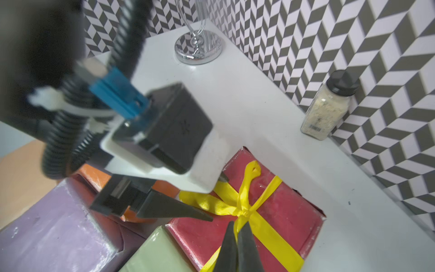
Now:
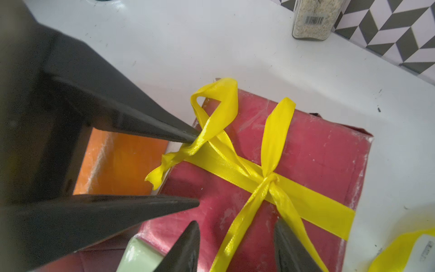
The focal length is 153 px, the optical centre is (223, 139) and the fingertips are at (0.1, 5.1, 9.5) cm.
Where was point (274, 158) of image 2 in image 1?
[260, 204]
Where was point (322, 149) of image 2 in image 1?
[293, 213]
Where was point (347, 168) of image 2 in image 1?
[306, 231]
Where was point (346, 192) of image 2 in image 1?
[301, 245]
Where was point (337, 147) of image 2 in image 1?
[300, 215]
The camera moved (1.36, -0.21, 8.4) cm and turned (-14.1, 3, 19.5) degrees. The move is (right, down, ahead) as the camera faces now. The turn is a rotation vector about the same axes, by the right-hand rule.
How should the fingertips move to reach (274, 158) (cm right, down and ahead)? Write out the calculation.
Same point in image 1: (260, 204)
Lens distortion: small, but non-square pixels can throw off triangulation
Estimated depth ≈ 11.6 cm
Right of the camera = (x − centre x) × depth ÷ focal length = (274 − 223) × 11.6 ÷ 153 = 3.9 cm
Down from the camera = (y − centre y) × depth ÷ focal length = (158 − 139) × 11.6 ÷ 153 = 1.4 cm
Offset = (right, down, depth) − fingertips = (3.9, 1.4, 11.6) − (0.1, 5.1, 9.5) = (3.8, -3.7, 2.1) cm
Between the fingers? no
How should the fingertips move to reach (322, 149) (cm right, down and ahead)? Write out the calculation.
Same point in image 1: (293, 213)
Lens distortion: small
Without the rotation = (293, 213) rotated by (14.1, -3, -19.5) degrees = (292, 147)
Shift in x = 292 − 322 = -30 px
Pixels from centre = 292 − 223 = 69 px
Depth = (focal length × move right − pixels from centre × move ahead) ÷ shift = (153 × 1.36 − 69 × 8.4) ÷ (-30) = (208.08 − 579.6) ÷ (-30) = -371.52 ÷ (-30) = 12.4 cm
Right of the camera = (x − centre x) × depth ÷ focal length = (322 − 223) × 12.4 ÷ 153 = 8.0 cm
Down from the camera = (y − centre y) × depth ÷ focal length = (149 − 139) × 12.4 ÷ 153 = 0.8 cm
Offset = (right, down, depth) − fingertips = (8.0, 0.8, 12.4) − (0.1, 5.1, 9.5) = (7.9, -4.3, 2.9) cm
Between the fingers? no
